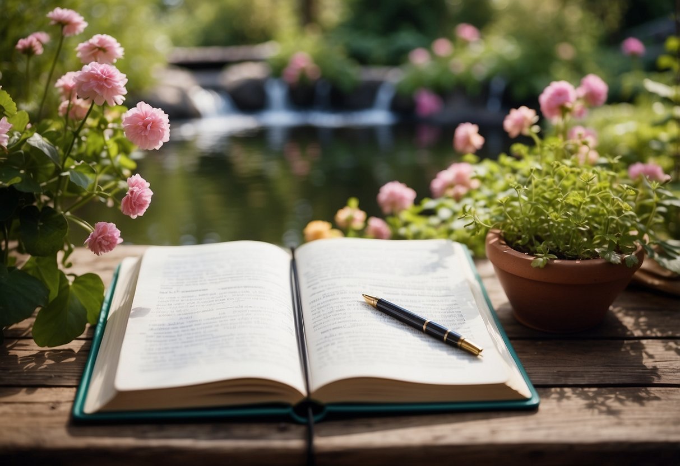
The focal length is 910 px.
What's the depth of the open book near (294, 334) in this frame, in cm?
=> 92.8 cm
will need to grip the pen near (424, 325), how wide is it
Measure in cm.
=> 1.1 cm
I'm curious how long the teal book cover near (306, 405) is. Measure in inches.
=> 16.6 in
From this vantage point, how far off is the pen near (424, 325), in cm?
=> 92.6 cm
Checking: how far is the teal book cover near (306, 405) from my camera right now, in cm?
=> 87.0 cm
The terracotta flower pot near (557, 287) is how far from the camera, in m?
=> 0.985 m
